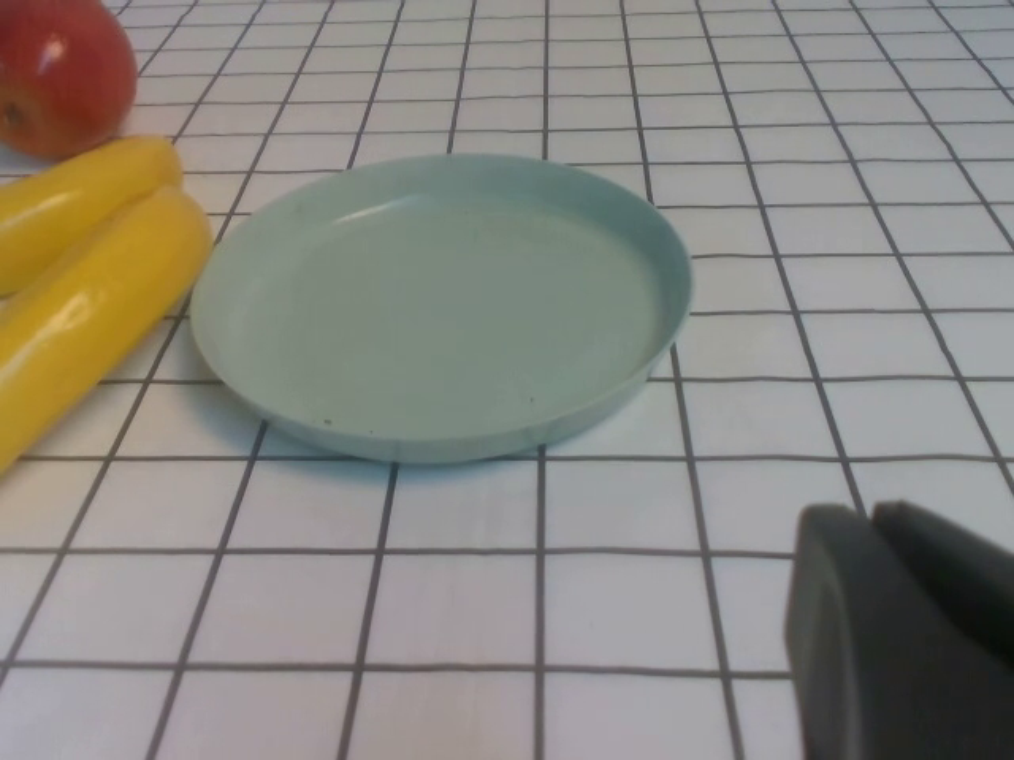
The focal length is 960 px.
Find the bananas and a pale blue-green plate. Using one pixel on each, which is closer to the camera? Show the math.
Bananas: pixel (80, 269), depth ~ 33.7 cm
Pale blue-green plate: pixel (442, 301), depth ~ 39.3 cm
Depths: 33.7 < 39.3
Answer: bananas
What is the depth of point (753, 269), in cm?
40.9
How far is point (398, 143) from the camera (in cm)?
51.1
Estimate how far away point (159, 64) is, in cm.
60.8
